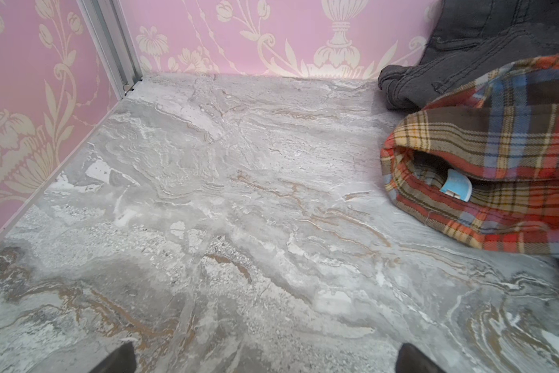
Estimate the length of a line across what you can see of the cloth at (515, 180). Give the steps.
Real size ≈ 12.1 cm
Edges: (515, 62), (515, 252)
Apparent size = 252 - 62 = 190 px
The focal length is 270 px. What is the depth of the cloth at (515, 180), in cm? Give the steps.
Depth = focal length · real size / apparent size = 270 · 12.1 / 190 = 17.2 cm
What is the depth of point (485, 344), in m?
0.152
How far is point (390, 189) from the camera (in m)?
0.216
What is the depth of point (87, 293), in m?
0.176
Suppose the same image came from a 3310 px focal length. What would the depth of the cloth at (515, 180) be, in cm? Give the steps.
Depth = focal length · real size / apparent size = 3310 · 12.1 / 190 = 210.8 cm
